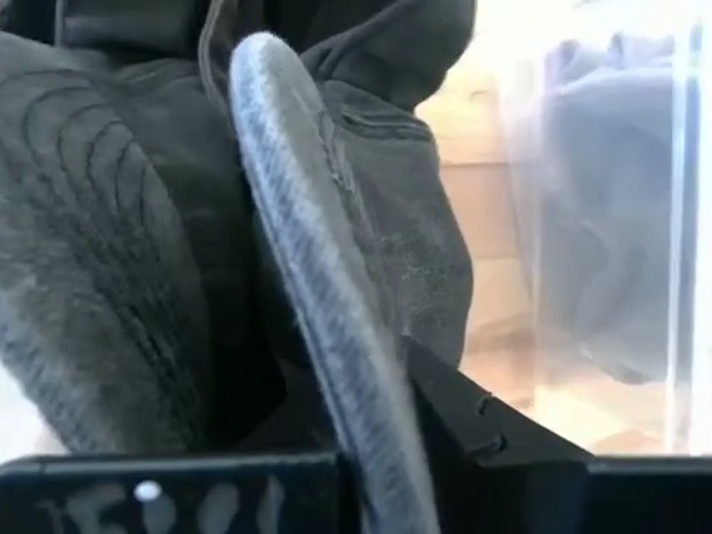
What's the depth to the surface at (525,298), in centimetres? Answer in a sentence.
The surface at (525,298) sits about 29.8 cm away.
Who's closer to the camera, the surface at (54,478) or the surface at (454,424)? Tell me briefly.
the surface at (54,478)
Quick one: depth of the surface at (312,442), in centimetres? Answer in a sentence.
The depth is 6.1 cm.
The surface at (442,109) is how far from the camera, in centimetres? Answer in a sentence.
It's about 27.0 cm away.
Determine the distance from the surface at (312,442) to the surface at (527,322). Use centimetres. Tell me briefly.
Somewhere around 26.4 cm.
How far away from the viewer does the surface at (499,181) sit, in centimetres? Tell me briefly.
28.5 cm from the camera.
